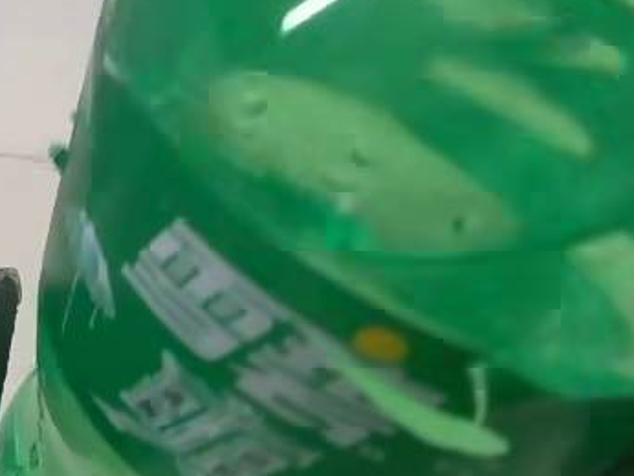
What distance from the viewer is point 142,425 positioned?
65 millimetres

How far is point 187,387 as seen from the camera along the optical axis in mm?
61

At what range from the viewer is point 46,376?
7.5 cm

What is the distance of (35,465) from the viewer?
8.7 centimetres
